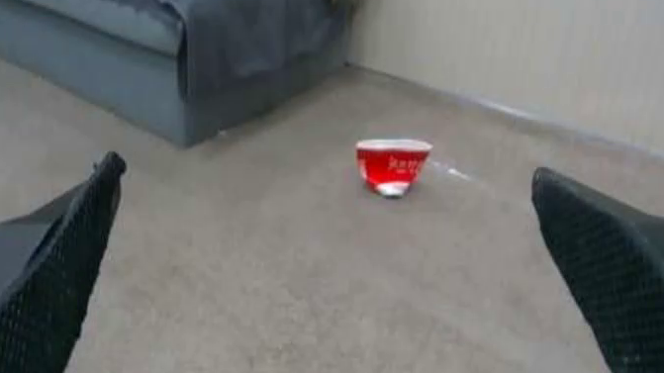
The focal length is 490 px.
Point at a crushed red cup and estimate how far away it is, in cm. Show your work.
Position in the image: (391, 164)
Edge pixels: (359, 168), (422, 168)
Apparent span = 422 - 359 = 63 px
True span ~ 13.0 cm
Depth = focal length * true span / apparent span = 490 * 13.0 / 63 = 101.1 cm
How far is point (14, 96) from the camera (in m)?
1.347
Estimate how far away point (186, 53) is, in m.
1.001
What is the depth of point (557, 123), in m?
1.358
